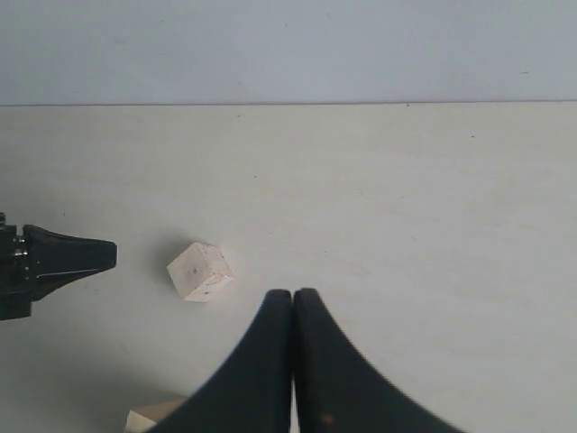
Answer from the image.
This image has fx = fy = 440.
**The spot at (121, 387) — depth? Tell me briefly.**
Roughly 18.2 in.

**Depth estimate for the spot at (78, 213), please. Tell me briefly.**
The camera is 22.1 in from the spot at (78, 213).

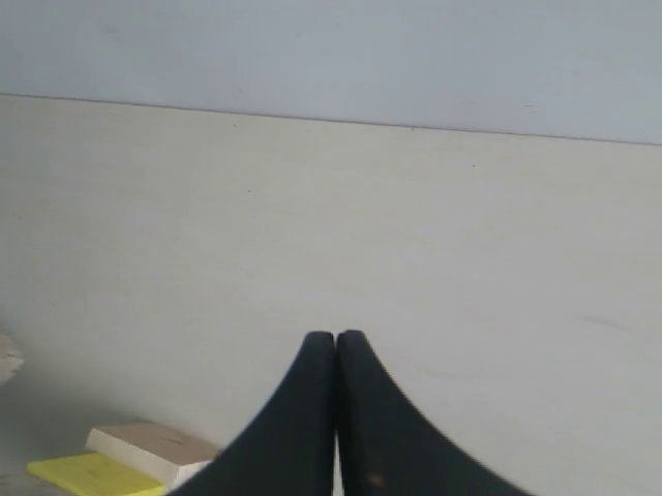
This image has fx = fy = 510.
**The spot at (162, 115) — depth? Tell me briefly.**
Roughly 21.7 in.

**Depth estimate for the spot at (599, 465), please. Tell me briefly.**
The camera is 13.2 in from the spot at (599, 465).

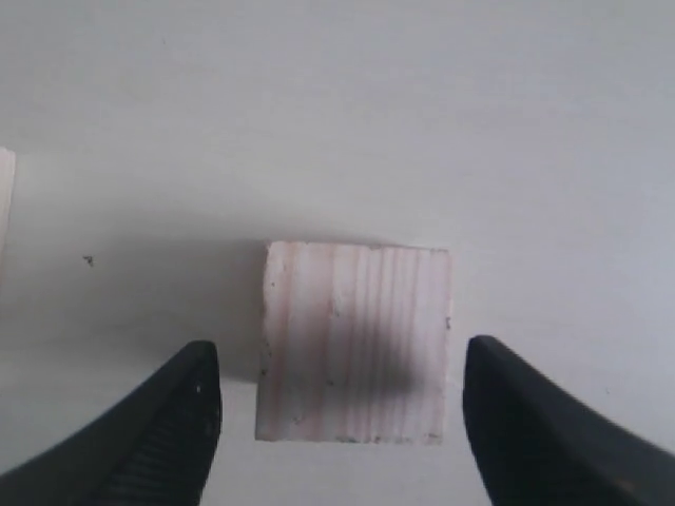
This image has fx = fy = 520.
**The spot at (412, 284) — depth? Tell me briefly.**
Roughly 5.3 in.

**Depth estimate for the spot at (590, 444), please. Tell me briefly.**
The camera is 2.9 in from the spot at (590, 444).

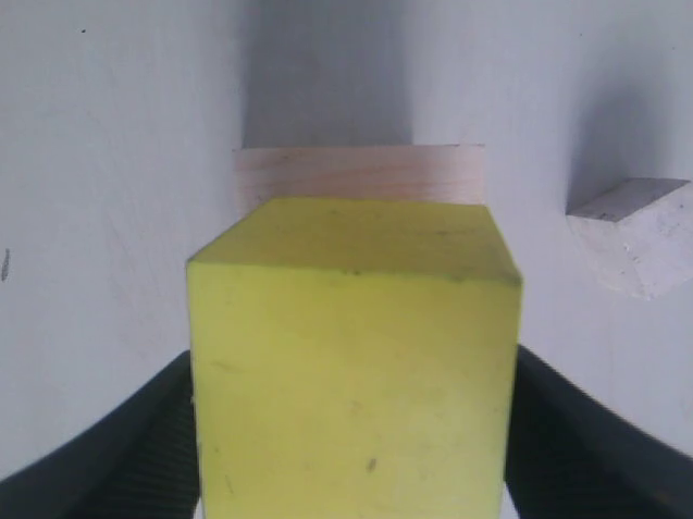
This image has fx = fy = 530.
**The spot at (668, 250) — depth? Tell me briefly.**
Roughly 9.2 in.

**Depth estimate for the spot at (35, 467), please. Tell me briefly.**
The camera is 3.0 in from the spot at (35, 467).

